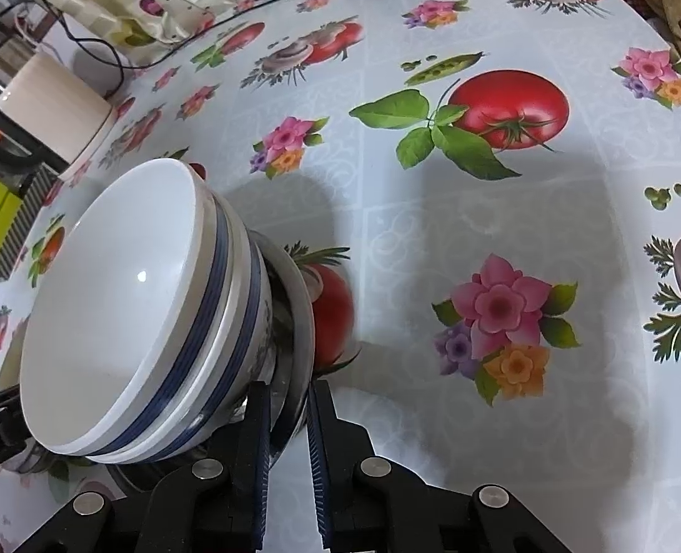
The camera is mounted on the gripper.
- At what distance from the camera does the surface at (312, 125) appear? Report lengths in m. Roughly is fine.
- 0.24 metres
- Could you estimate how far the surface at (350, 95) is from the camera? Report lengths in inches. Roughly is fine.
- 9 inches
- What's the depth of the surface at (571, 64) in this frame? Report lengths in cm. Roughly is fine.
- 17 centimetres
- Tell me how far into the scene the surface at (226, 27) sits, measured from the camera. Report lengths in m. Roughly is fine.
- 0.44 metres
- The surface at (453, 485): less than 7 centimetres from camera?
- no
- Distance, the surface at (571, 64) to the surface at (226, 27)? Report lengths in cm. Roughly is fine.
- 46 centimetres
